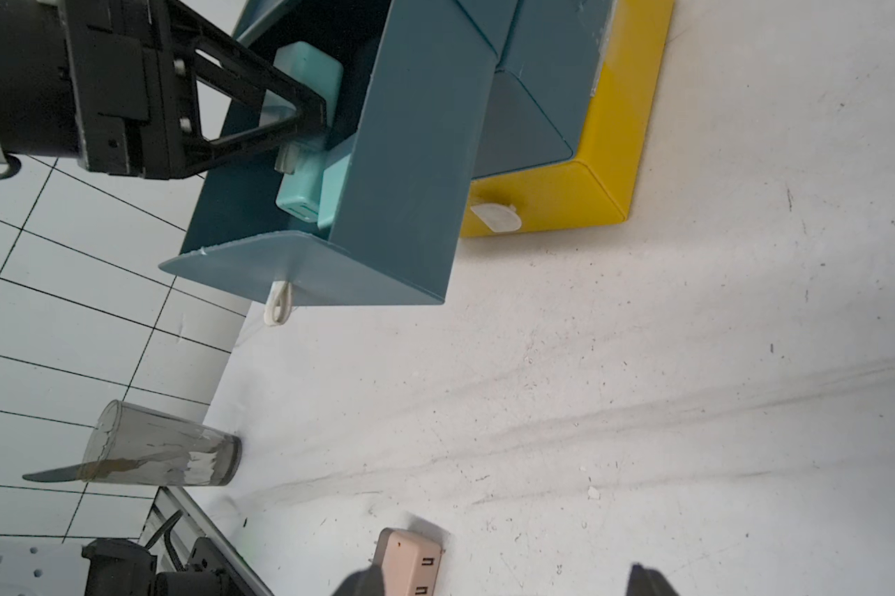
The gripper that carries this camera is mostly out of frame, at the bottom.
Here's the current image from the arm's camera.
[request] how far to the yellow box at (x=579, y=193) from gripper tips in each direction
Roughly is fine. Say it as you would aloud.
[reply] Right five centimetres, then up two centimetres, then forward twenty-six centimetres.
